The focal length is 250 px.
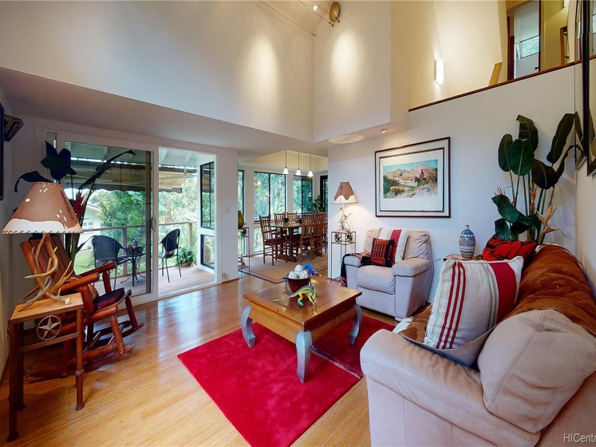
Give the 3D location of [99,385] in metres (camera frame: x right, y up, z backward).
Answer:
(-1.54, -1.25, -1.97)

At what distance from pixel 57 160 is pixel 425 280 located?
167 inches

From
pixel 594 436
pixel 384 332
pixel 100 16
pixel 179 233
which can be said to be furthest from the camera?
pixel 179 233

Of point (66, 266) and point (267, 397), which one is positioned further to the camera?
point (66, 266)

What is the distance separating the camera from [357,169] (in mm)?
4291

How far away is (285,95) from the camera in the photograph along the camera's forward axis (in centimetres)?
371

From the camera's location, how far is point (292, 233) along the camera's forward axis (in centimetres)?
603

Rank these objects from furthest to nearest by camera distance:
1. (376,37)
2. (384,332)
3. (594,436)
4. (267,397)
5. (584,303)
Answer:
(376,37) > (267,397) > (384,332) > (584,303) > (594,436)

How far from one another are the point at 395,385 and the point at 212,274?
15.2 ft

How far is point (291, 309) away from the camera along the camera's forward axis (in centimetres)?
207

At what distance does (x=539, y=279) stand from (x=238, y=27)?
3858mm

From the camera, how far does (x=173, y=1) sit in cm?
263

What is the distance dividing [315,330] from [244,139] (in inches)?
119

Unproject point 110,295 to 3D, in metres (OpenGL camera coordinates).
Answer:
(-1.80, -0.70, -2.45)

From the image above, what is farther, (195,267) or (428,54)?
(195,267)

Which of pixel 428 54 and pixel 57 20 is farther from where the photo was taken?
pixel 428 54

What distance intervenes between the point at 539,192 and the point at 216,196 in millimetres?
4353

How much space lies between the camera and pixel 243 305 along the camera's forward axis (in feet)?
11.6

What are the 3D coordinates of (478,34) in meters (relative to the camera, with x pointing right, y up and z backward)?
(3.09, 3.23, -4.29)

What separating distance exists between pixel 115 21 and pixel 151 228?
2.44 m

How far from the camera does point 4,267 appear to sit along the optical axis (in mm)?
2361

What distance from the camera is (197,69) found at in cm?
284

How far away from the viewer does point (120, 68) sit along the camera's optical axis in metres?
2.35
